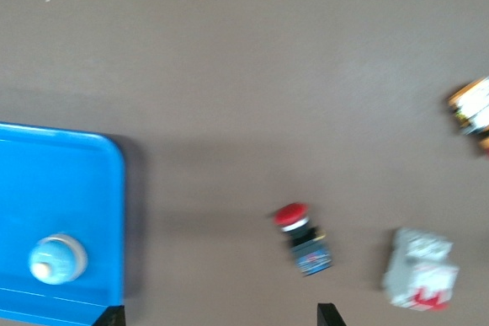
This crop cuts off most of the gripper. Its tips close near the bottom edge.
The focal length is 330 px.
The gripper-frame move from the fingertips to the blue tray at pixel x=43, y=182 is 24.2cm left, 4.2cm up and 25.9cm forward.
